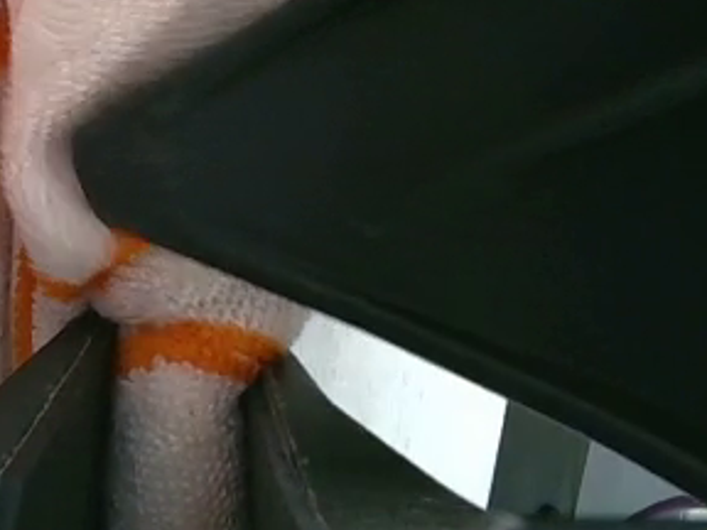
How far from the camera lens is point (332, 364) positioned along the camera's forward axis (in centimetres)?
24.6

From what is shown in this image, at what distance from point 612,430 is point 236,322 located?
47 millimetres

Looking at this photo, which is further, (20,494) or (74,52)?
(74,52)

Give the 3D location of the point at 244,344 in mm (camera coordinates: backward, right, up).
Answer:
(-122, -14, -10)

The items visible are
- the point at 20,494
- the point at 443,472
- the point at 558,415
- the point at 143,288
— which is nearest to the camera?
the point at 20,494

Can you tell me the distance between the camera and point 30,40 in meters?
0.11

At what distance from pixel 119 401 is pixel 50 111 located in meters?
0.04

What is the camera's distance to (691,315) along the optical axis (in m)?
0.10

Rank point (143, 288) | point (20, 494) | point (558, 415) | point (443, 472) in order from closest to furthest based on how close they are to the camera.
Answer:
point (20, 494) → point (558, 415) → point (143, 288) → point (443, 472)

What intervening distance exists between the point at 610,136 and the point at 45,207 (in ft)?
0.22

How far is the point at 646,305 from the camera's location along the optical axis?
9.9 cm

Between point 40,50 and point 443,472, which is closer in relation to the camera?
point 40,50

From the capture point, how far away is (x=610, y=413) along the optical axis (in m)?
0.10

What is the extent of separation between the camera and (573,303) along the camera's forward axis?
0.10 meters

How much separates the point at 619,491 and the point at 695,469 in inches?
20.54

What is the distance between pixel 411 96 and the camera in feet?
0.33

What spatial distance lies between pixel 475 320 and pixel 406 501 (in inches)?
1.08

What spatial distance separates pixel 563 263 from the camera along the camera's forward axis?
0.10 metres

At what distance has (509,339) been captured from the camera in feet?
0.34

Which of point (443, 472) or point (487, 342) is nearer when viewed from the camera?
point (487, 342)

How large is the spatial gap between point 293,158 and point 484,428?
0.27 m

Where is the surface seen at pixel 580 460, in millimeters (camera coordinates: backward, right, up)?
(-495, 108, -95)

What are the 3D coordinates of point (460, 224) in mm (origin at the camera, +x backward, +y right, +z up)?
(-102, 11, 4)
